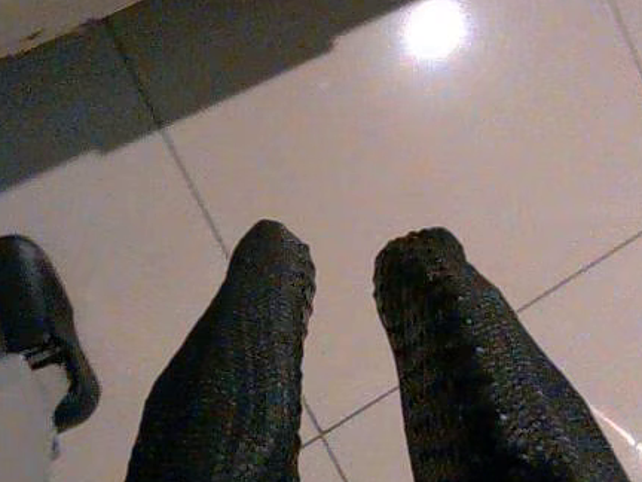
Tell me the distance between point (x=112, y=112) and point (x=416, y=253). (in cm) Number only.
52.9

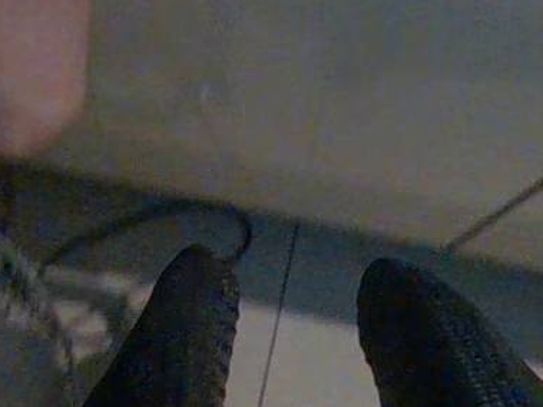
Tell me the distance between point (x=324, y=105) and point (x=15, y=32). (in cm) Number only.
22.6

